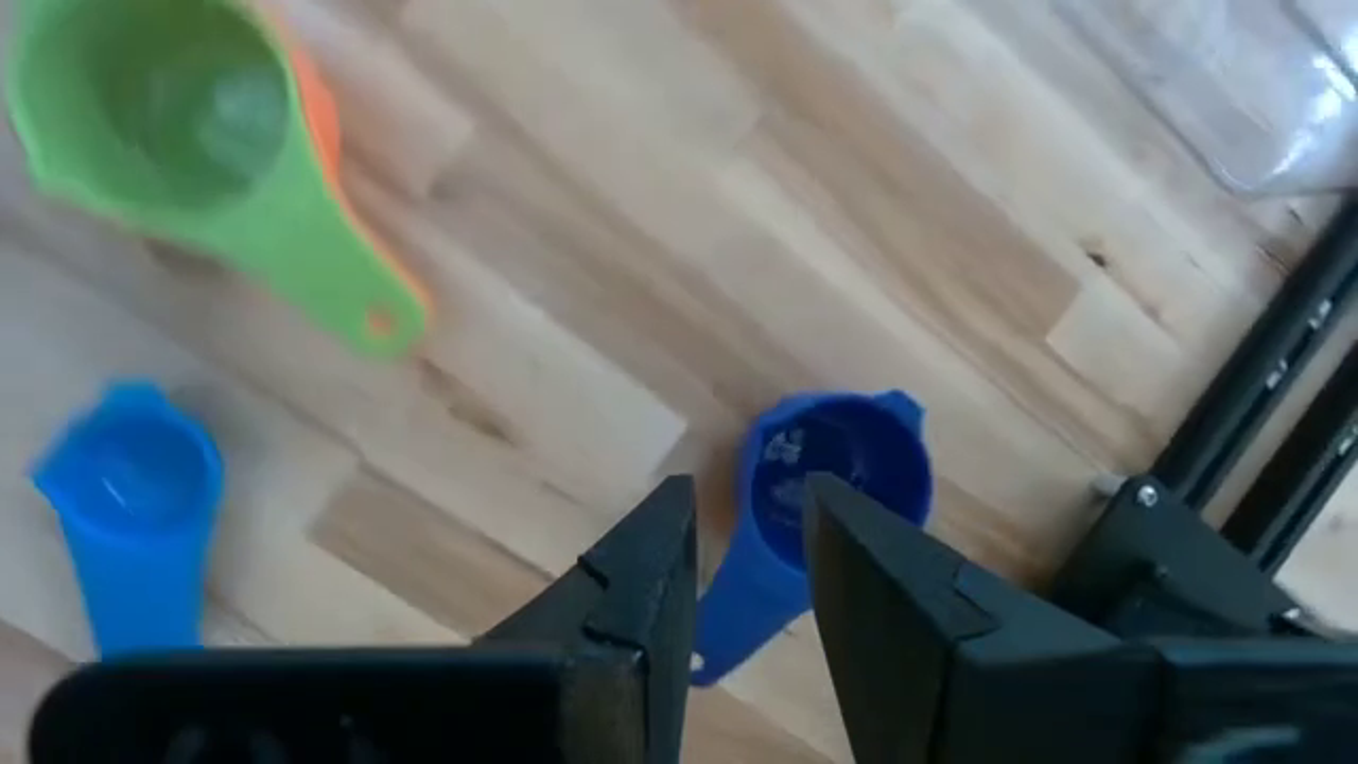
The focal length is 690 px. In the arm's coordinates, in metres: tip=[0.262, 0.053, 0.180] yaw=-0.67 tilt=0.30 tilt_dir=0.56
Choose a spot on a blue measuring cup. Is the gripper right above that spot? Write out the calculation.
Blue measuring cup: pixel (841, 433)
Spot straight below the gripper: (670, 389)
Gap right in the image ≈ 0.065 m
Gap up in the image ≈ -0.015 m
Image right, in the arm's axes = (cos(yaw), sin(yaw)) = (cos(-0.67), sin(-0.67)) = (0.784, -0.621)
Image up, in the arm's axes = (-sin(yaw), cos(yaw)) = (0.621, 0.784)
Move = gap right · image right + gap up · image up = 0.065 · (0.784, -0.621) + (-0.015) · (0.621, 0.784) = (0.042, -0.052) m
New position = tip + move = (0.262, 0.053) + (0.042, -0.052) = (0.304, 0.001) m
Distance to move = √(0.042² + (-0.052)²) = 0.067 m
Lined up (within 0.02 m)? 0.067 ≥ 0.02, so no
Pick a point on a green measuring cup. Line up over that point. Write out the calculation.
Green measuring cup: pixel (172, 109)
Spot straight below the gripper: (670, 389)
Gap right in the image ≈ -0.183 m
Gap up in the image ≈ 0.104 m
Image right, in the arm's axes = (cos(yaw), sin(yaw)) = (cos(-0.67), sin(-0.67)) = (0.784, -0.621)
Image up, in the arm's axes = (-sin(yaw), cos(yaw)) = (0.621, 0.784)
Move = gap right · image right + gap up · image up = -0.183 · (0.784, -0.621) + 0.104 · (0.621, 0.784) = (-0.079, 0.195) m
New position = tip + move = (0.262, 0.053) + (-0.079, 0.195) = (0.183, 0.248) m
Distance to move = √((-0.079)² + 0.195²) = 0.210 m
Lined up to begin with (within 0.02 m)? 0.210 ≥ 0.02, so no
